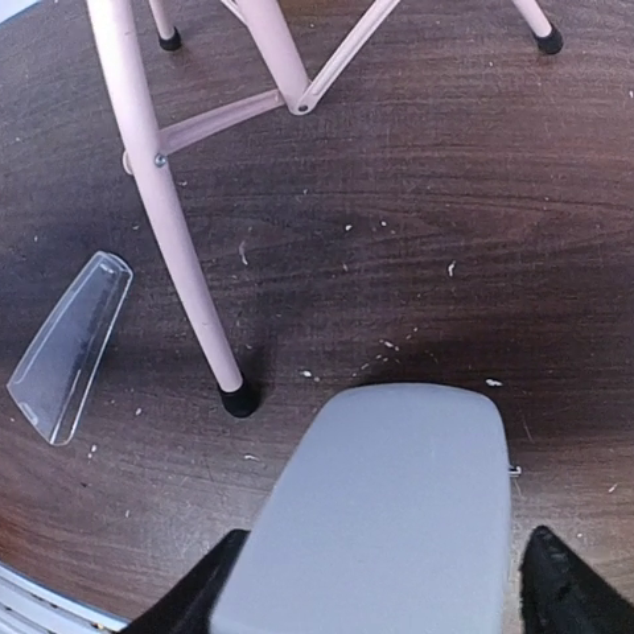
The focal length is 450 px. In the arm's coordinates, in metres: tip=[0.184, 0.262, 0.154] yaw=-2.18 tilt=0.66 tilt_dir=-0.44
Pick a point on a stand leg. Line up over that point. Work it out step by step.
Stand leg: pixel (119, 53)
Going straight down, the gripper lands at: (424, 475)
Error right in the image: about -0.076 m
Error up in the image: about 0.136 m
Image right, in the arm's axes = (cos(yaw), sin(yaw)) = (cos(-2.18), sin(-2.18)) = (-0.572, -0.820)
Image up, in the arm's axes = (-sin(yaw), cos(yaw)) = (0.820, -0.572)
Move = error right * image right + error up * image up = -0.076 * (-0.572, -0.820) + 0.136 * (0.820, -0.572) = (0.155, -0.015) m
New position = tip + move = (0.184, 0.262) + (0.155, -0.015) = (0.339, 0.247) m
Length of the move = sqrt(0.155^2 + (-0.015)^2) = 0.156 m
Lined up before moving (within 0.02 m)? 0.156 >= 0.02, so no
